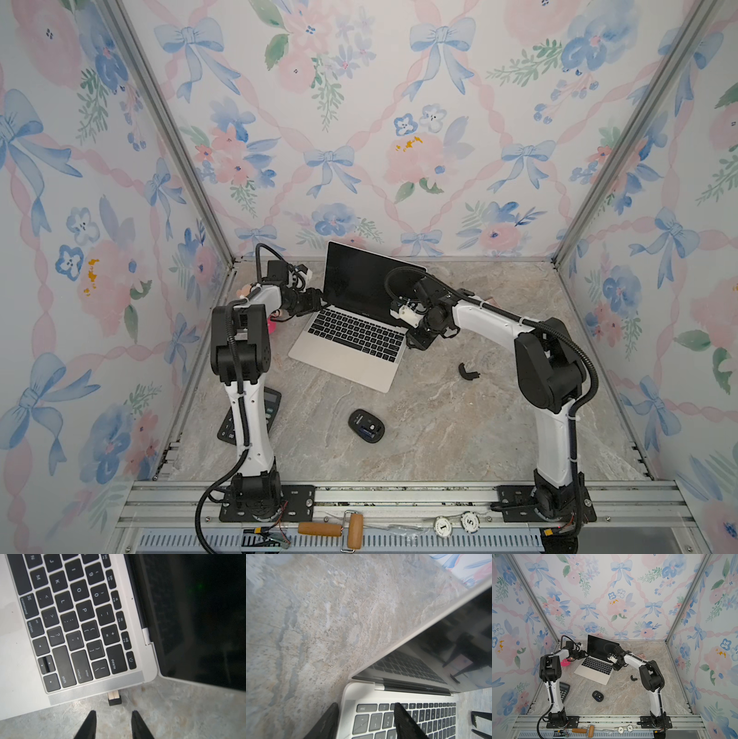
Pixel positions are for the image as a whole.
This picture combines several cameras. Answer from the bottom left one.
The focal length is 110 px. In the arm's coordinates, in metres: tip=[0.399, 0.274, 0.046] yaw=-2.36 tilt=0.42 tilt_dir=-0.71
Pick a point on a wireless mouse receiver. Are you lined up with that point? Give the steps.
Wireless mouse receiver: pixel (115, 699)
Going straight down, the gripper lands at: (116, 700)
Offset right in the picture ≈ -0.002 m
Offset up in the picture ≈ 0.002 m
Picture right, in the arm's axes = (cos(yaw), sin(yaw)) = (cos(-2.36), sin(-2.36)) = (-0.710, -0.704)
Picture up, in the arm's axes = (-sin(yaw), cos(yaw)) = (0.704, -0.710)
Move = offset right × picture right + offset up × picture up = -0.002 × (-0.710, -0.704) + 0.002 × (0.704, -0.710) = (0.003, 0.000) m
Goal = tip + move = (0.399, 0.274) + (0.003, 0.000) = (0.402, 0.274) m
Length of the move = √(0.003² + 0.000²) = 0.003 m
Lined up (within 0.02 m)? 0.003 < 0.02, so yes
